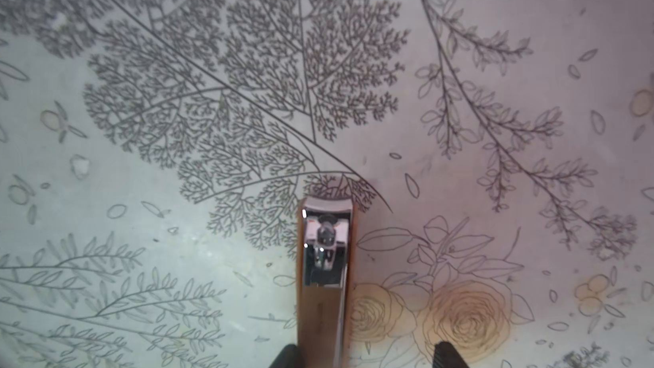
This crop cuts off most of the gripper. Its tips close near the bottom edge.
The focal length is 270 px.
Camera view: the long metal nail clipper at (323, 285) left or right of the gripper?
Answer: left
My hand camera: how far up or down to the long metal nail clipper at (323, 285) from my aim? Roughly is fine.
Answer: 0.03m up
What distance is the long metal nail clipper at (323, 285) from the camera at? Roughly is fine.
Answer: 0.09m
